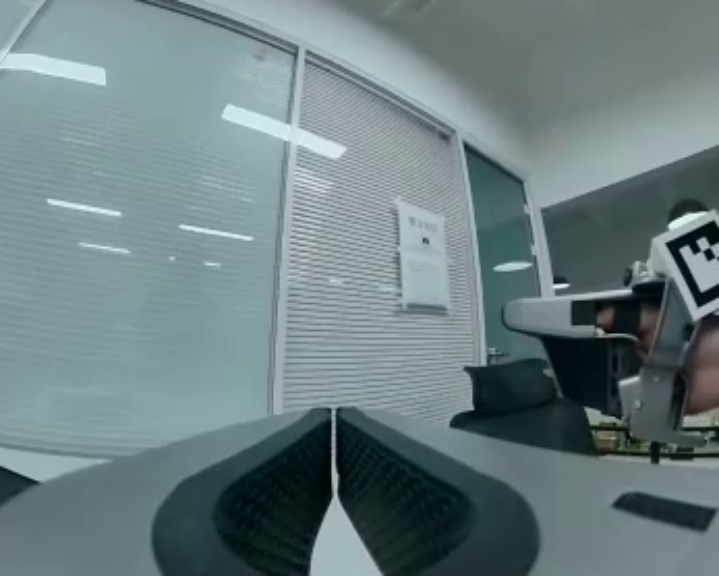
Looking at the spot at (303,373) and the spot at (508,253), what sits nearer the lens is the spot at (303,373).
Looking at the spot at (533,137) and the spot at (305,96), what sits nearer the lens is the spot at (305,96).
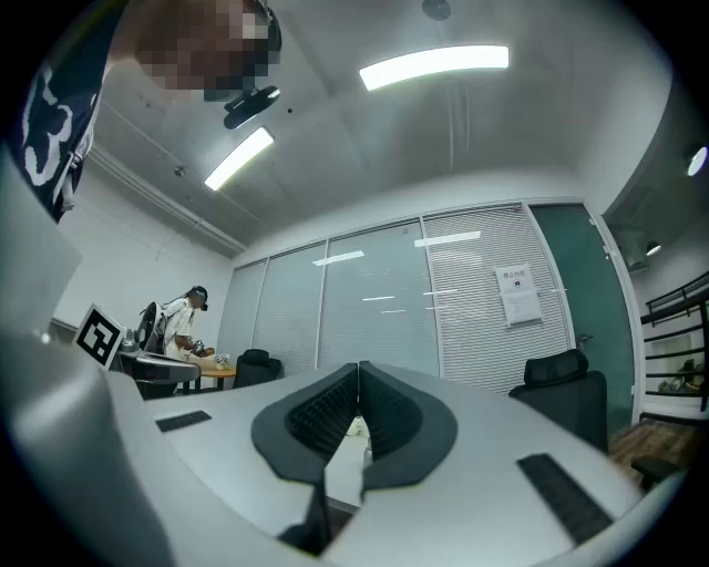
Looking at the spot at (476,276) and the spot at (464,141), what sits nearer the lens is the spot at (476,276).
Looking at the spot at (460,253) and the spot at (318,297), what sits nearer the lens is the spot at (460,253).
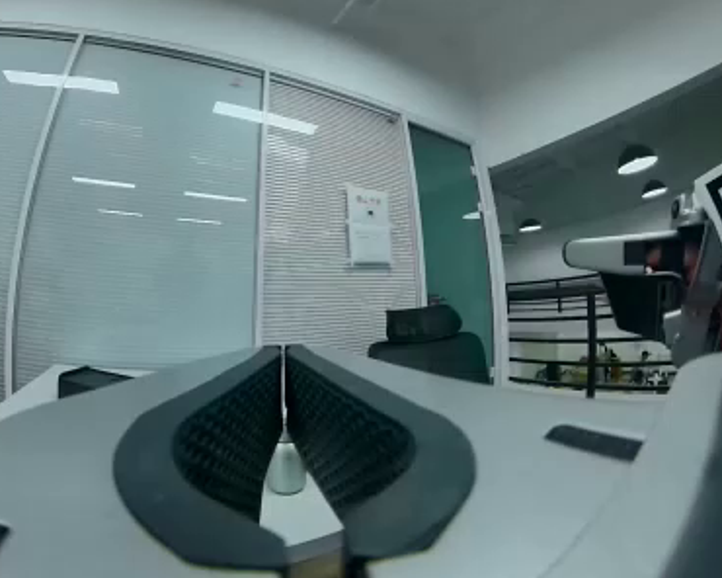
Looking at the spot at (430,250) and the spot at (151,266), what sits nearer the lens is the spot at (151,266).
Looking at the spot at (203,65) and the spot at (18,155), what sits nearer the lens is the spot at (18,155).
